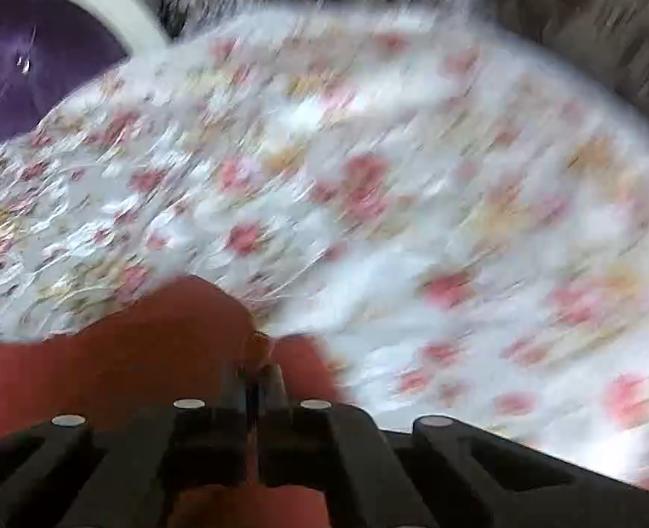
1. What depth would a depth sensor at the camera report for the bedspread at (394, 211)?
Roughly 311 millimetres
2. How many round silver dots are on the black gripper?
Four
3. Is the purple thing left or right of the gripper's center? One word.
Left
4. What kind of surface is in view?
White fabric with a floral print
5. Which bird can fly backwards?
The hummingbird can fly backwards.
